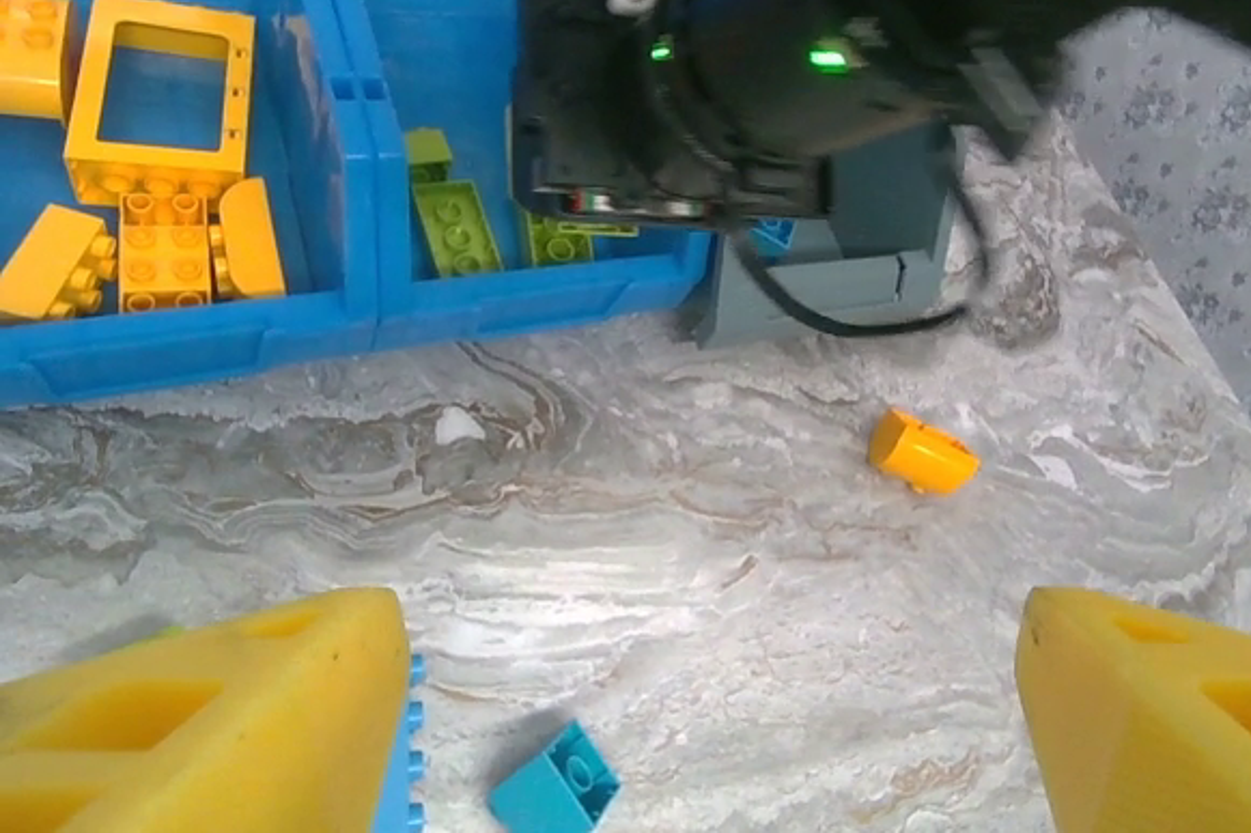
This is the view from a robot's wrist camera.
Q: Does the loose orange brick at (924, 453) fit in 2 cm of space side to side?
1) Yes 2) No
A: 2) No
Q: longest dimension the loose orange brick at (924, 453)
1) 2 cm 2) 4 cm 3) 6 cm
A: 3) 6 cm
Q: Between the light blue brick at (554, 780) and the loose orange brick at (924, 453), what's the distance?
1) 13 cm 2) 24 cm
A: 2) 24 cm
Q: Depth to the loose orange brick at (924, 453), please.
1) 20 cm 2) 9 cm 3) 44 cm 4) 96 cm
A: 3) 44 cm
